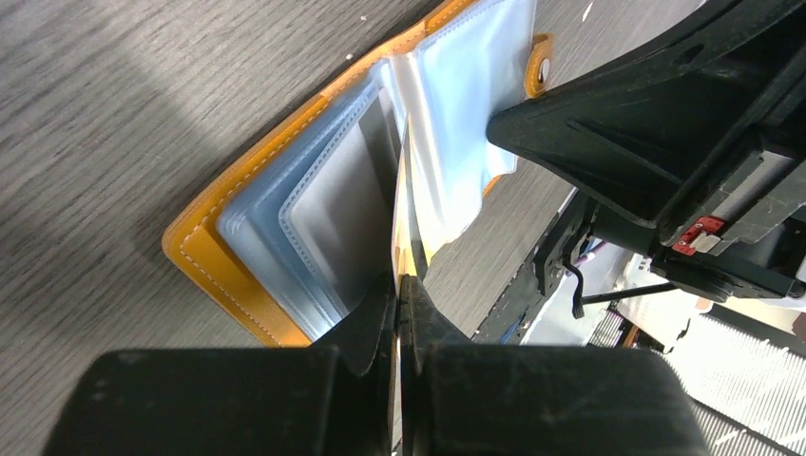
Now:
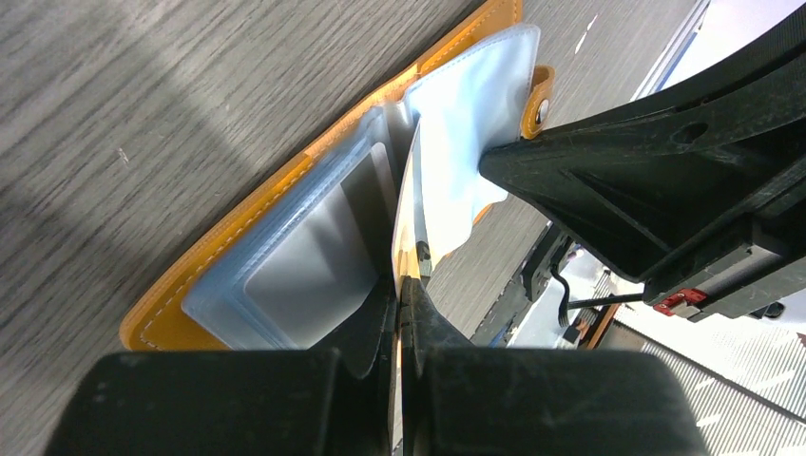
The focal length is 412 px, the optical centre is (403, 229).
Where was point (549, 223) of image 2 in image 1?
[561, 208]
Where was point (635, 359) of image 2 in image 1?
on the gripper
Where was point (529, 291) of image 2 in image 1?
[542, 282]
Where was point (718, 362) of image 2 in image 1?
[739, 410]
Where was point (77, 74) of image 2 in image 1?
out of view
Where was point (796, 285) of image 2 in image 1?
out of view
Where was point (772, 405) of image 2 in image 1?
out of view
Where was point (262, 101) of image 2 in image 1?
out of view
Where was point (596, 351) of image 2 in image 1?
on the gripper
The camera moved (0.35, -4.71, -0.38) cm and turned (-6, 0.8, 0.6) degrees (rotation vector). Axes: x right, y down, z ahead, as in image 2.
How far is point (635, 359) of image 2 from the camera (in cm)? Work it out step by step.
In image 1: it moves with the camera, so can't triangulate
Estimated depth ~ 3.3 cm
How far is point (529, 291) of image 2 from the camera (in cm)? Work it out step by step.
In image 1: (542, 282)
Lens distortion: small
Without the rotation = (542, 282) rotated by (6, -0.8, -0.6) degrees = (535, 237)
Shift in y = 237 - 291 = -54 px
Pixels from centre = 237 - 229 = 8 px
Depth = (focal length * move down - pixels from centre * move ahead) / shift = (412 * (-4.71) - 8 * (-0.38)) / (-54) = (-1940.52 - (-3.04)) / (-54) = -1937.48 / (-54) = 35.9 cm
